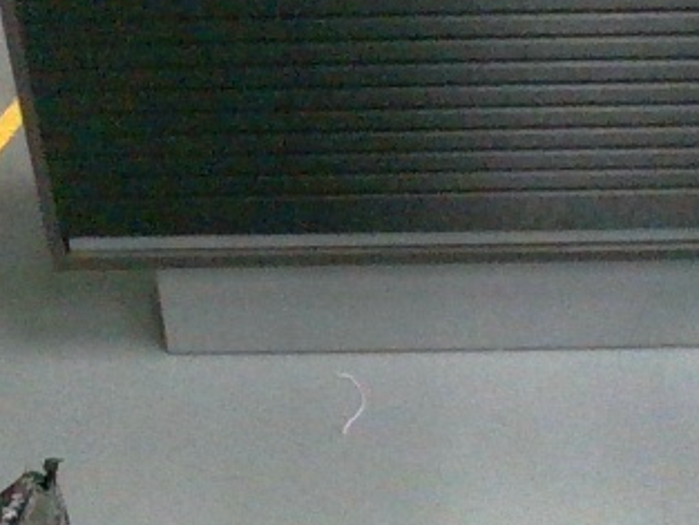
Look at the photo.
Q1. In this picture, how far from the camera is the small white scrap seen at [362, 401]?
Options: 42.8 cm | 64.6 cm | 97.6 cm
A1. 97.6 cm

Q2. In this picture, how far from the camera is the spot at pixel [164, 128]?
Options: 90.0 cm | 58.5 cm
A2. 90.0 cm

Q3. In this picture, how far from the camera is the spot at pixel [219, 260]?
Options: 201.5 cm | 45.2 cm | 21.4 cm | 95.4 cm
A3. 95.4 cm

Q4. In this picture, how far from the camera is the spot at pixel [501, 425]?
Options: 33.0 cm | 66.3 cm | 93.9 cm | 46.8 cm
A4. 93.9 cm

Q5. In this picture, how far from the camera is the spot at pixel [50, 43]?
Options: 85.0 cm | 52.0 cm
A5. 85.0 cm

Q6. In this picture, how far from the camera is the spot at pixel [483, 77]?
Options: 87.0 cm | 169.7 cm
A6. 87.0 cm

